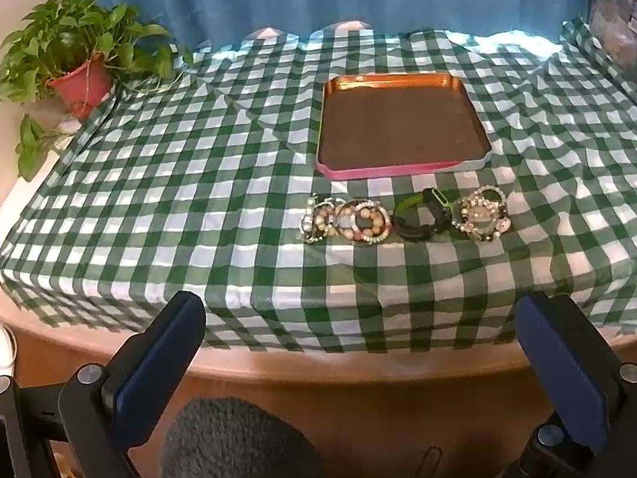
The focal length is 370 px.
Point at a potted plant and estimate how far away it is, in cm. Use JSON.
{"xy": [73, 44], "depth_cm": 55.6}
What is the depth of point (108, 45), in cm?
54.7
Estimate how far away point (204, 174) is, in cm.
53.4
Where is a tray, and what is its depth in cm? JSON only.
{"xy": [381, 123], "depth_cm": 59.3}
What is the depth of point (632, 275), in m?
0.37
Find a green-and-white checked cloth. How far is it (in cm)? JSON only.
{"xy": [183, 186], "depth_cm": 52.0}
